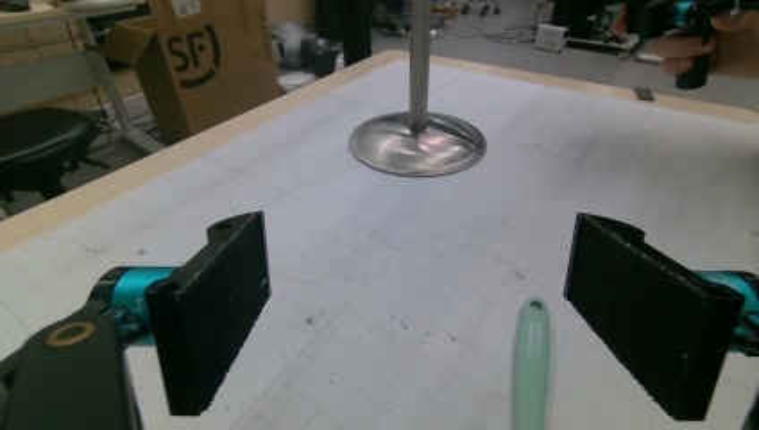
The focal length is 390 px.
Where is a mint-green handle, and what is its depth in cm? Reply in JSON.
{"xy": [530, 369], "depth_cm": 21.6}
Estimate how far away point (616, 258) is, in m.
0.084
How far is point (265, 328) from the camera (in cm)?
24.3
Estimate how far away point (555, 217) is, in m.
0.322
